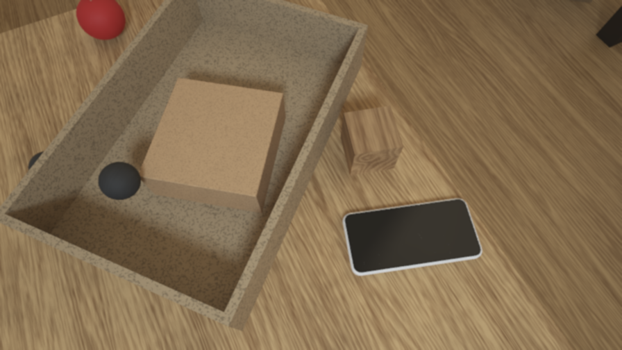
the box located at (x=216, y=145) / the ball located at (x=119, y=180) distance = 104 mm
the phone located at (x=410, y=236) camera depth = 433 mm
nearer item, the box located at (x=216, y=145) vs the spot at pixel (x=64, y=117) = the box located at (x=216, y=145)
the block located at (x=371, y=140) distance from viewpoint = 431 mm
